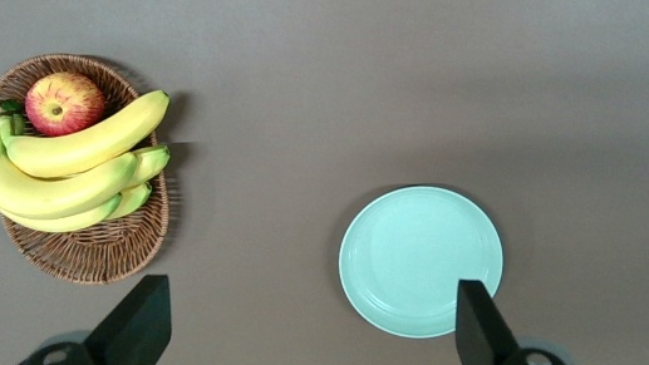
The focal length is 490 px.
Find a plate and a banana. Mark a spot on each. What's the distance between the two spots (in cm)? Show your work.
Plate: at (418, 240), depth: about 60.5 cm
Banana: at (78, 152), depth: about 50.6 cm
Difference across the image: about 38.8 cm
Depth difference = 60.5 - 50.6 = 9.9 cm
Distance = sqrt(difference across the image^2 + depth difference^2) = sqrt(38.8^2 + 9.9^2) = 40.0 cm
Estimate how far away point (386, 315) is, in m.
0.62
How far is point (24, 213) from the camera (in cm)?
50.3
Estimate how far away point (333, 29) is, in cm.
56.8
